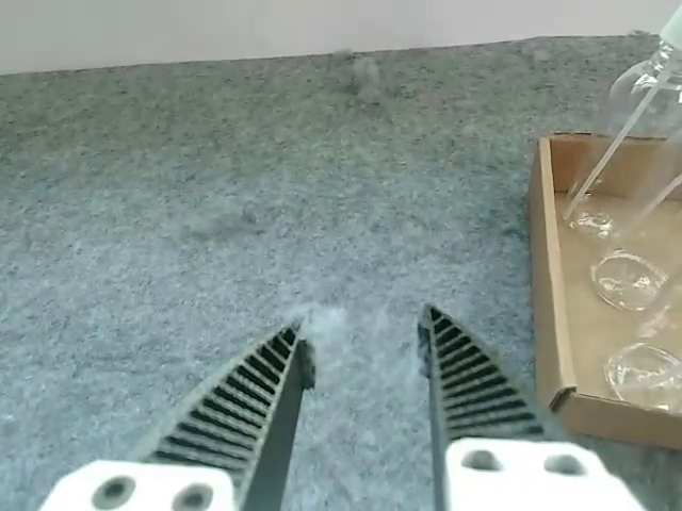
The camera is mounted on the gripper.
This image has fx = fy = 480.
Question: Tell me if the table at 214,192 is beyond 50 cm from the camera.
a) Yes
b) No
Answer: b)

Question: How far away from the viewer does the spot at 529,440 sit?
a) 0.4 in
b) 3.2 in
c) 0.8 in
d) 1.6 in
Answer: b)

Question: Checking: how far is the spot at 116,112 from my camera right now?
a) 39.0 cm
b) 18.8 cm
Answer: a)

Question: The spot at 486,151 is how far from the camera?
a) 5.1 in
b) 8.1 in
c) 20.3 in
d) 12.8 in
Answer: d)

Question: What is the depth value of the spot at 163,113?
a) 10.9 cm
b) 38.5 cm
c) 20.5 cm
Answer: b)

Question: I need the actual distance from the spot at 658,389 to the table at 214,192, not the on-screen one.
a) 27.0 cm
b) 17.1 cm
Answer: a)

